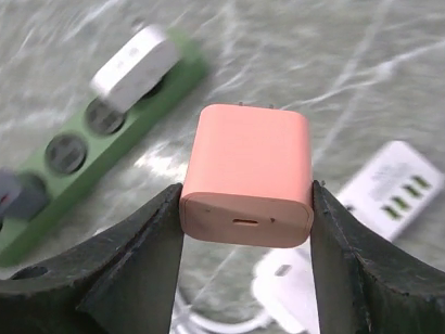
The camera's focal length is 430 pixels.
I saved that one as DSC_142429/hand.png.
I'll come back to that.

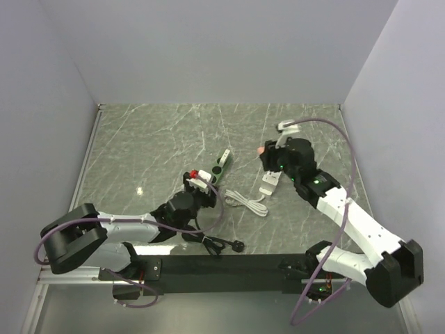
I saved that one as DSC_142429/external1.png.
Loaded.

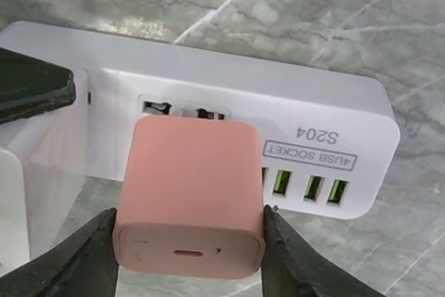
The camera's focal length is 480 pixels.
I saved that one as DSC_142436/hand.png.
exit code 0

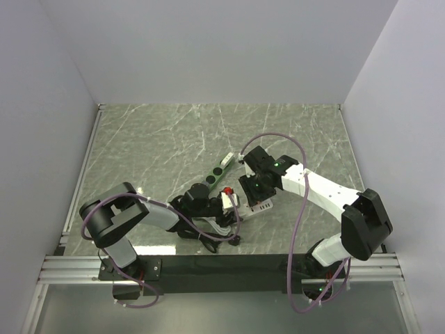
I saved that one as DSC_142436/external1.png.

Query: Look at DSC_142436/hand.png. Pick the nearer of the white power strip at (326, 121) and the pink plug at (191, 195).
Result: the pink plug
